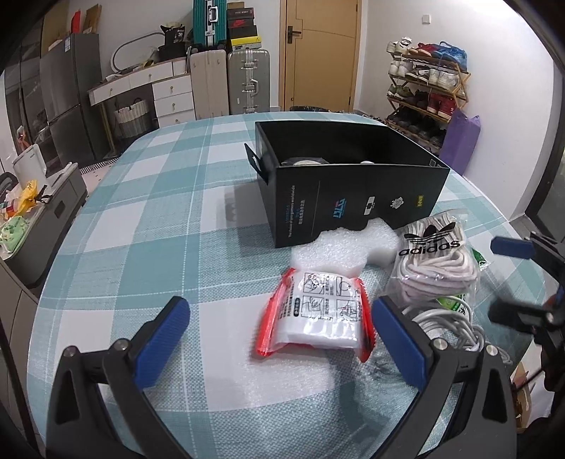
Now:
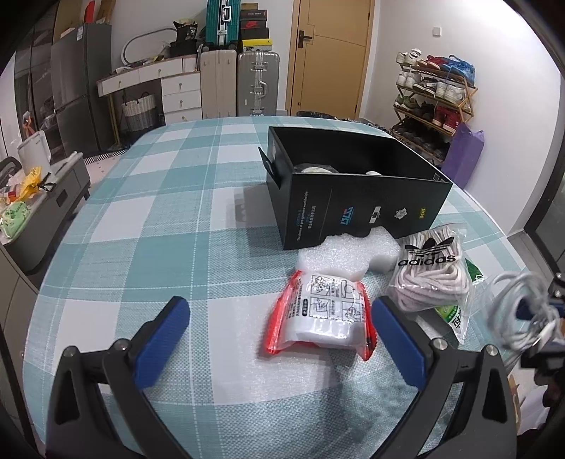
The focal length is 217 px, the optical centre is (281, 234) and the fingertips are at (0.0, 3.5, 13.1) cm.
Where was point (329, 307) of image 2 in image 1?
[323, 306]
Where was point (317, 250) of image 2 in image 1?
[311, 246]
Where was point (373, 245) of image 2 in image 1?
[371, 238]
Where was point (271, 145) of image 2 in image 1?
[257, 140]
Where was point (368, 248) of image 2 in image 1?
[365, 242]
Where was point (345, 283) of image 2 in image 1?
[341, 280]
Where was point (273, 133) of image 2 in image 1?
[259, 128]
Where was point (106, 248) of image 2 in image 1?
[100, 256]
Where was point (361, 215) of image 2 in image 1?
[354, 207]
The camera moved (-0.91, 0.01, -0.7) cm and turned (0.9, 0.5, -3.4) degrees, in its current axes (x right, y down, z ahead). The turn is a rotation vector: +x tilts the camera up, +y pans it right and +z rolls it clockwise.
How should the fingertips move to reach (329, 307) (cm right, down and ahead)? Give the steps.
Match in image 1: (323, 306)
Lens distortion: too large to triangulate
Depth by eye ≈ 12.3 cm
Right of the camera ≈ 2.9 cm
Down from the camera ≈ 4.3 cm
Offset = (right, down, depth) − fingertips = (2.9, 4.3, 12.3) − (0.0, 3.5, 13.1) = (2.9, 0.8, -0.8) cm
Would closing now pinch that exact spot? maybe
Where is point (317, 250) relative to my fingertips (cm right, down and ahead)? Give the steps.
Match in image 1: (311, 246)
Lens distortion: small
Without the rotation = (311, 246) rotated by (-0.9, -0.5, 3.4) degrees = (308, 251)
Shift in x = 308 − 317 = -9 px, too small to triangulate
Depth by eye ≈ 16.3 cm
Right of the camera = (x − centre x) × depth ÷ focal length = (317 − 281) × 16.3 ÷ 217 = 2.7 cm
Down from the camera = (y − centre y) × depth ÷ focal length = (250 − 234) × 16.3 ÷ 217 = 1.2 cm
Offset = (right, down, depth) − fingertips = (2.7, 1.2, 16.3) − (0.0, 3.5, 13.1) = (2.7, -2.3, 3.2) cm
Would closing now pinch that exact spot? no
